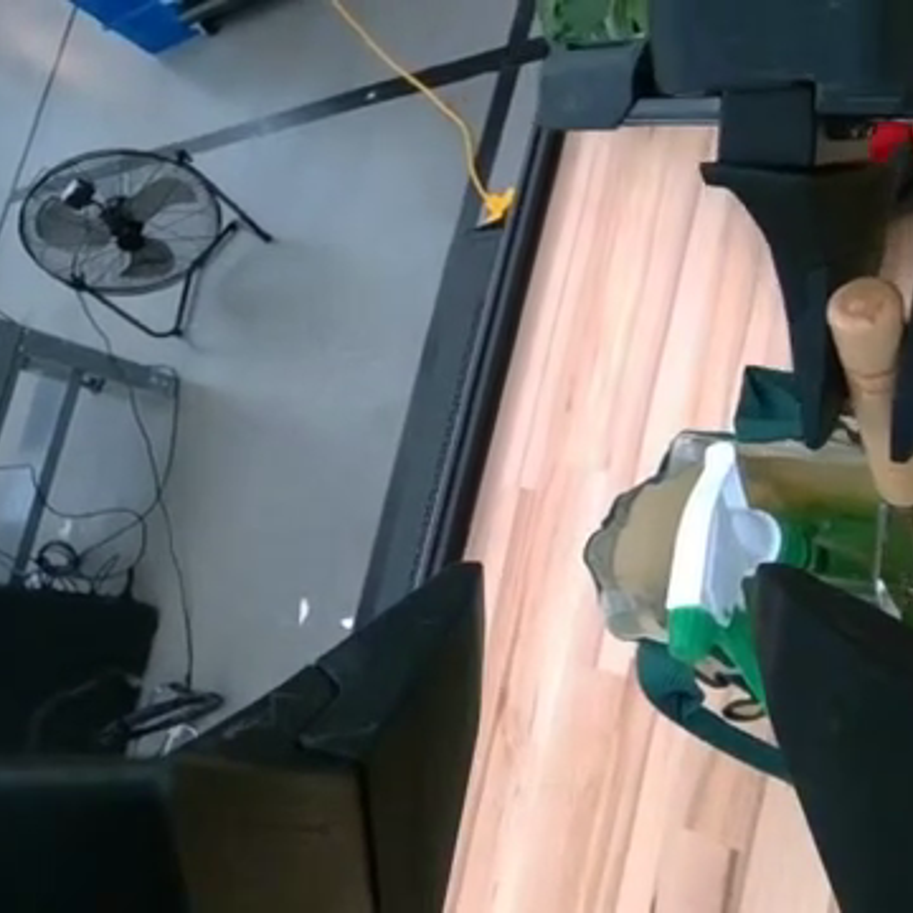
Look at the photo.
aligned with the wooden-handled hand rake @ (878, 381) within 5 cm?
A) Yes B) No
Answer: B
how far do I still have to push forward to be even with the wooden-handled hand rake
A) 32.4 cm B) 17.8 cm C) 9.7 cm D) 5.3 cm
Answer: C
